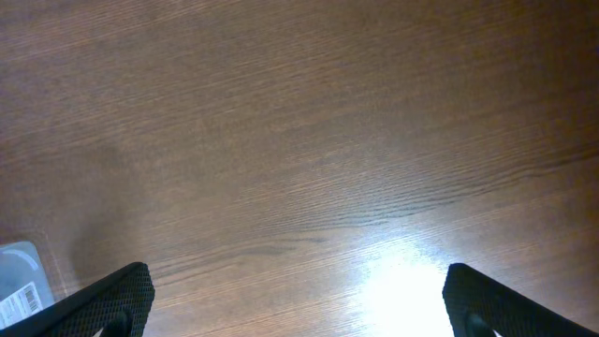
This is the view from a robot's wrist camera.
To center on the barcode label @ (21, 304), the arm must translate left.
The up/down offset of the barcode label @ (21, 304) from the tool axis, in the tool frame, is 176 mm down.
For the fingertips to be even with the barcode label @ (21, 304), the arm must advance 141 mm.
